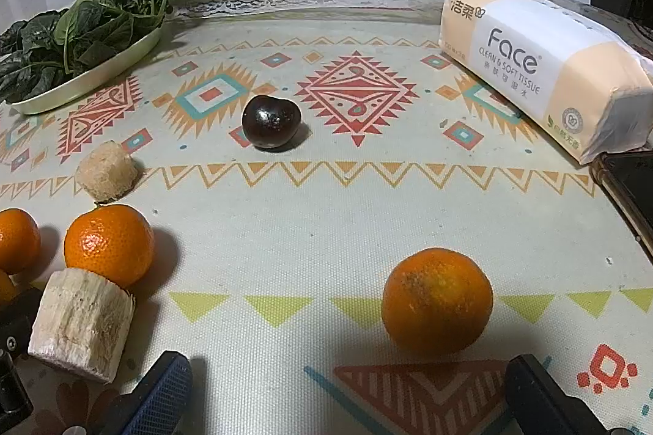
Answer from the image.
[request] If you stood behind the lens, would the orange at [436, 304] be on your right compared to the phone?
1: no
2: yes
[reply] 1
[request] If a vertical crop line were drawn between the phone and the orange at [436, 304], which side, right or left, should you keep to retain the orange at [436, 304]?
1: right
2: left
[reply] 2
[request] Which wording, farther from or closer to, turns 'the phone is ___ the lens than the orange at [436, 304]' into a correct statement?
1: closer to
2: farther from
[reply] 2
[request] Suppose a cable pulls the orange at [436, 304] and the phone toward the lens at the same speed. Does the phone arrive first?
1: no
2: yes
[reply] 1
[request] Reading the picture as a north-up map, is the phone further north than the orange at [436, 304]?
1: no
2: yes
[reply] 2
